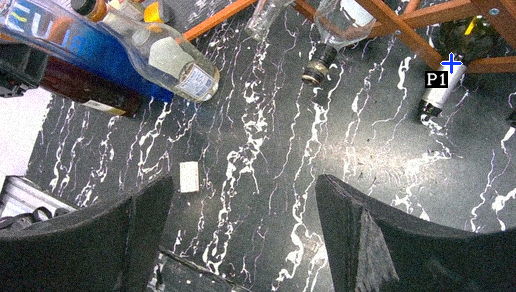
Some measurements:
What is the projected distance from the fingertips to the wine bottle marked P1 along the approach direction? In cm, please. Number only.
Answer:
20.5
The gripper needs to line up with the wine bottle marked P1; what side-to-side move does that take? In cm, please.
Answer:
right 25.2
